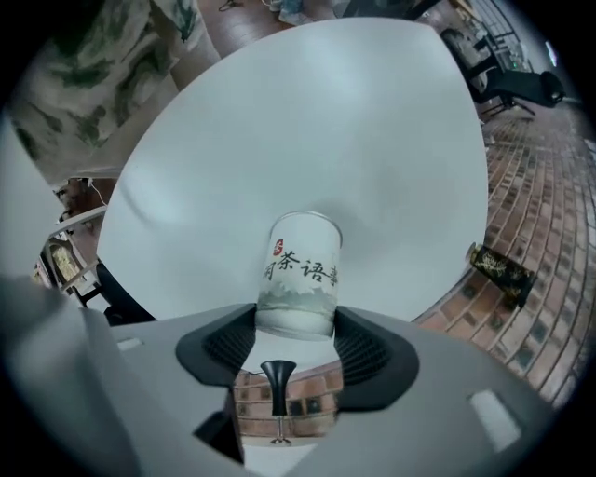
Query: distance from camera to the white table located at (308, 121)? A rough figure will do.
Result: 4 inches
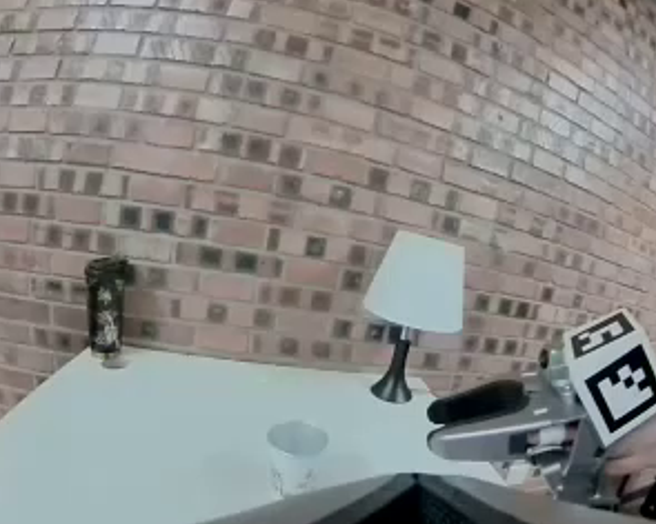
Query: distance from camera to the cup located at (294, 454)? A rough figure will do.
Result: 16 inches
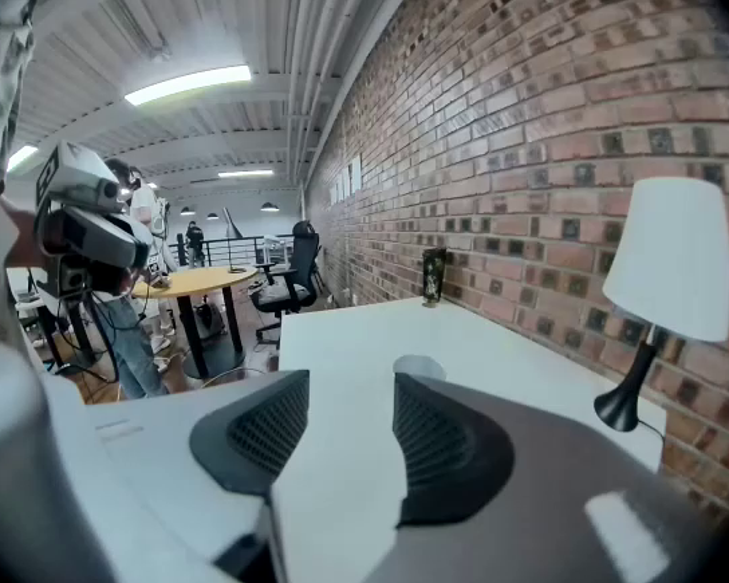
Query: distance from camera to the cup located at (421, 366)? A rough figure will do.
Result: 11 inches
